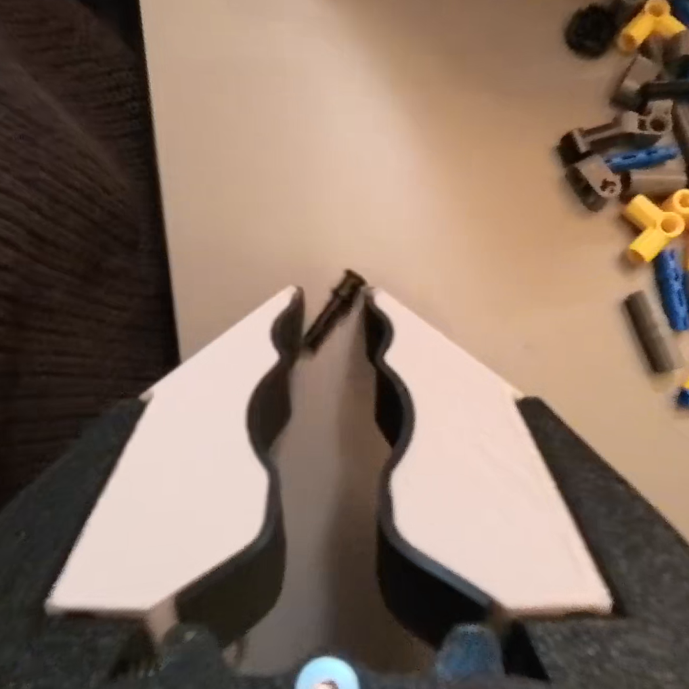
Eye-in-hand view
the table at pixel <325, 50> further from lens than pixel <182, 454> Yes.
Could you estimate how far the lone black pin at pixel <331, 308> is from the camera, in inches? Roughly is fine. 6
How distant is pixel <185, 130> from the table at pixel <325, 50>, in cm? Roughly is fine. 5
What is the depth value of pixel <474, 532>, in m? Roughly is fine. 0.07
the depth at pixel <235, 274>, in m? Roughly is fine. 0.16
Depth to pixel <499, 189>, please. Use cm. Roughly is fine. 17
